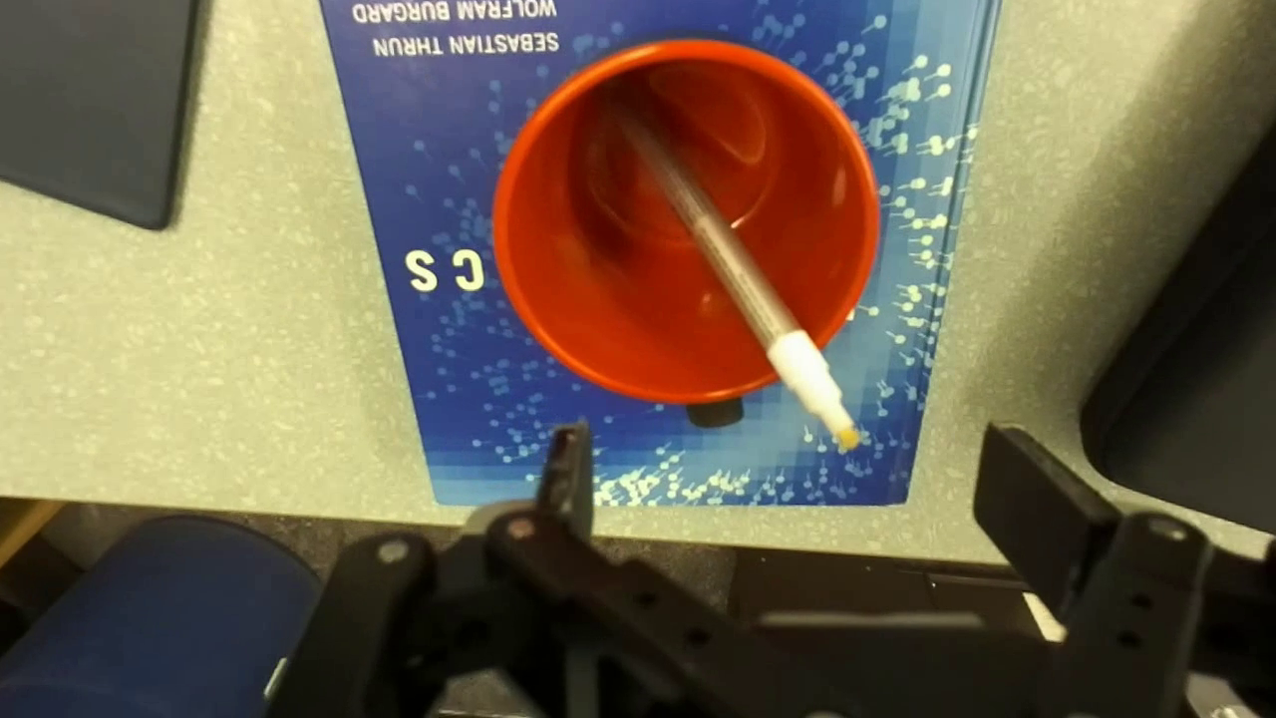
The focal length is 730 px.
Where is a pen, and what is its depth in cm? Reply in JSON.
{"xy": [733, 263], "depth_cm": 18.7}
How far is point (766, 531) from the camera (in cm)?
37.5
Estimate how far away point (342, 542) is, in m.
1.536
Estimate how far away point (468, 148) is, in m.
0.247
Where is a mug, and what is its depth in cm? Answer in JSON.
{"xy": [618, 329], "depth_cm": 20.9}
